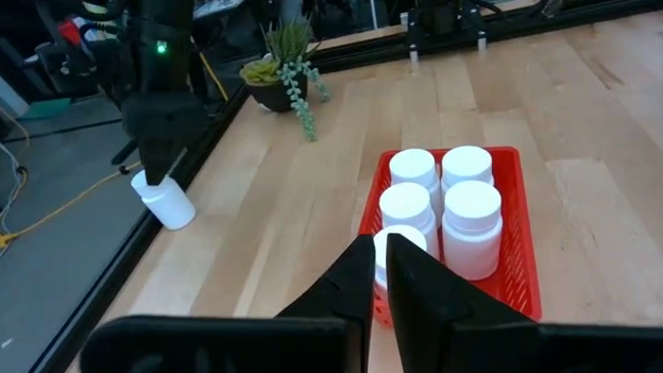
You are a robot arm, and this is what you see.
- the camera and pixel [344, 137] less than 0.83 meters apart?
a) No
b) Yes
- b) Yes
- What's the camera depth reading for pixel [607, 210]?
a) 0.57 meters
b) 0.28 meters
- b) 0.28 meters
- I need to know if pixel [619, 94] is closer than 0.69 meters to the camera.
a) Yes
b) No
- a) Yes
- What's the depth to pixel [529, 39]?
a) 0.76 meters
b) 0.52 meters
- b) 0.52 meters
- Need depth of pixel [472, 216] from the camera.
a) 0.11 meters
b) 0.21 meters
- b) 0.21 meters
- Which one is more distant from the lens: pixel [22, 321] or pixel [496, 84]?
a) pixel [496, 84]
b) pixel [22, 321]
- b) pixel [22, 321]
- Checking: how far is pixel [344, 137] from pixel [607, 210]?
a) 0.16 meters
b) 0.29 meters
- b) 0.29 meters
